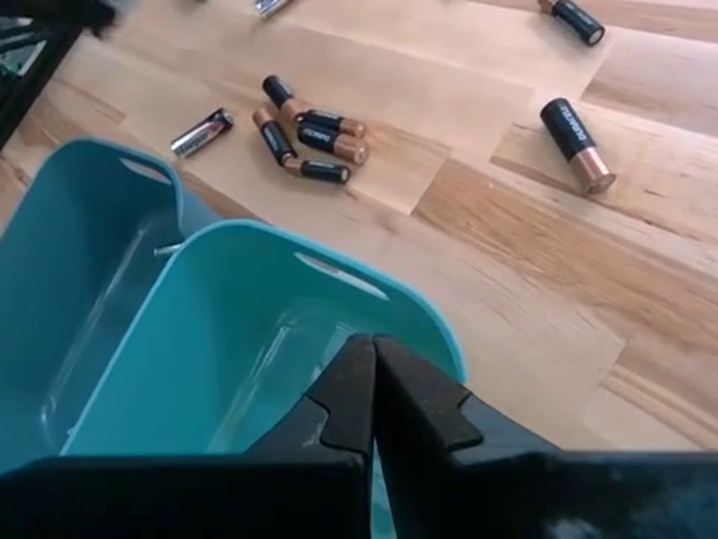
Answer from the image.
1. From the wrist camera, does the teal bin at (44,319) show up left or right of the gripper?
left
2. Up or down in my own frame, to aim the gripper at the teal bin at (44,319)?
down
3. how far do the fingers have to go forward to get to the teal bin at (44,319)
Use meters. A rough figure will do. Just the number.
0.19
